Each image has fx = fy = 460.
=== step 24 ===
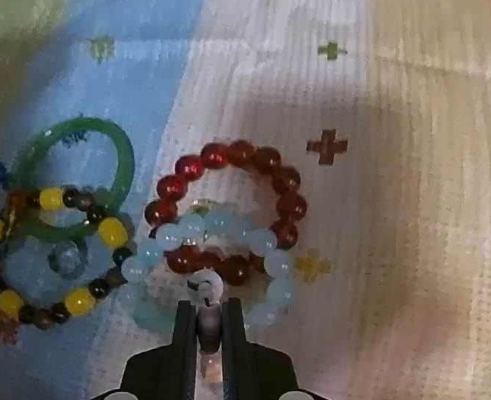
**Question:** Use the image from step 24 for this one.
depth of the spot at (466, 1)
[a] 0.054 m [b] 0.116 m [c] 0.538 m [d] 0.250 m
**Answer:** [d]

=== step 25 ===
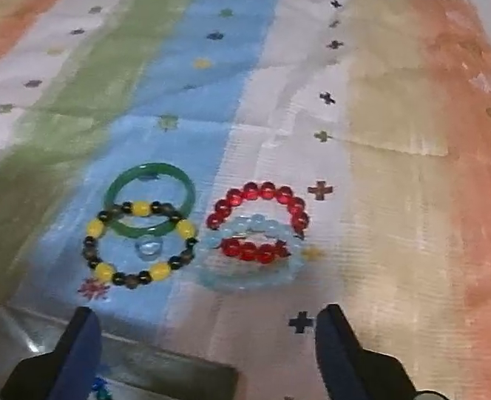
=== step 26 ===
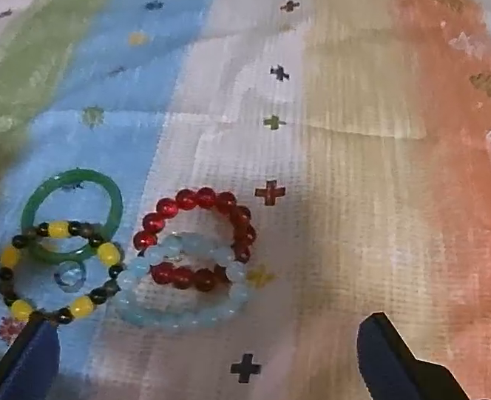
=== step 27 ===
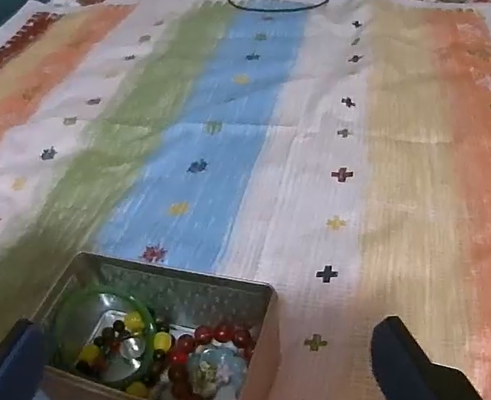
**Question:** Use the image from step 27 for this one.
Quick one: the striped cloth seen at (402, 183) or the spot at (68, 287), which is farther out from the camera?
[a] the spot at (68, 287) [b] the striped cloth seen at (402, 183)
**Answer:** [b]

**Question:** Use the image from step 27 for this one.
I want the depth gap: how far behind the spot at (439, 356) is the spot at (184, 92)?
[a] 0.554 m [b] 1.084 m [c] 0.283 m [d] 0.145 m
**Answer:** [c]

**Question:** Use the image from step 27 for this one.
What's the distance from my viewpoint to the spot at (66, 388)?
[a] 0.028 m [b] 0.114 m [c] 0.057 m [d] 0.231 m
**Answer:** [d]

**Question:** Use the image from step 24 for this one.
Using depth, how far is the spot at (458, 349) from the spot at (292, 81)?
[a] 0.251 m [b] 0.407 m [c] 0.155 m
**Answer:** [c]

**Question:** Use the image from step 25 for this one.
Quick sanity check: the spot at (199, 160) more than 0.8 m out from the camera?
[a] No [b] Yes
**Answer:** [a]

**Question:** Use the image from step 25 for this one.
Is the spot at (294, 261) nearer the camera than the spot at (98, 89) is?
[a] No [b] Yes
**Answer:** [b]

